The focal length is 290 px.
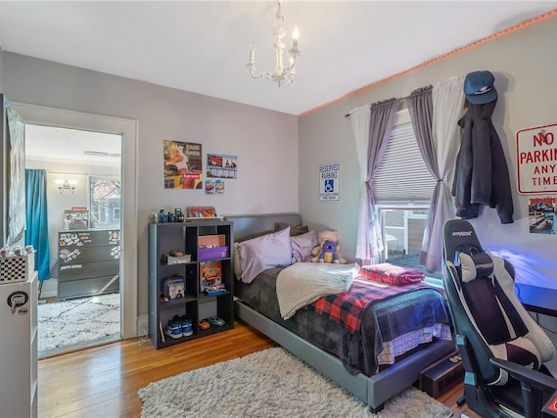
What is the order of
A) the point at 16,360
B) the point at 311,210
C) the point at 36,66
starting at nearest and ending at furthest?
the point at 16,360 < the point at 36,66 < the point at 311,210

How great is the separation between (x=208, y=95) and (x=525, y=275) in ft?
10.9

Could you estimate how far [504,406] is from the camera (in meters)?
1.26

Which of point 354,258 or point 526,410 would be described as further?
point 354,258

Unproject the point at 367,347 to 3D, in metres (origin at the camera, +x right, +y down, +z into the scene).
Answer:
(0.56, 0.86, 1.79)

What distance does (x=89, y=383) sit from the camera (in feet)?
6.99

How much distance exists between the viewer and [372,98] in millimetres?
3023

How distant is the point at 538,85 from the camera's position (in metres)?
1.95

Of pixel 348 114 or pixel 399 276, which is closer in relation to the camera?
pixel 399 276

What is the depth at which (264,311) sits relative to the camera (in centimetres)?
278

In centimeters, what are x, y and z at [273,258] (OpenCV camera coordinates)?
(-5, 53, 306)

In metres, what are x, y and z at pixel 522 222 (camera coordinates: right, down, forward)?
(1.73, 0.10, 2.03)

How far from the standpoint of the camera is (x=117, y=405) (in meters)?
1.89

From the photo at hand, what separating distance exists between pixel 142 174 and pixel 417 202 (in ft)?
8.84

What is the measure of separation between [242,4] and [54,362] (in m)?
3.10

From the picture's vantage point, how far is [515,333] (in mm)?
1531

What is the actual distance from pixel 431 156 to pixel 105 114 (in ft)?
9.86

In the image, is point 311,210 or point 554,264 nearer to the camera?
point 554,264

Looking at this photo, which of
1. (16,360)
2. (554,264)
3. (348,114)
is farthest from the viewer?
(348,114)

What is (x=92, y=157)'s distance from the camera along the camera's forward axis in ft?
16.3

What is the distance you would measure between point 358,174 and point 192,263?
2.03 meters

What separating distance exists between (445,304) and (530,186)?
104 cm

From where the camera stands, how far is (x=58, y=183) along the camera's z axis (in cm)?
495
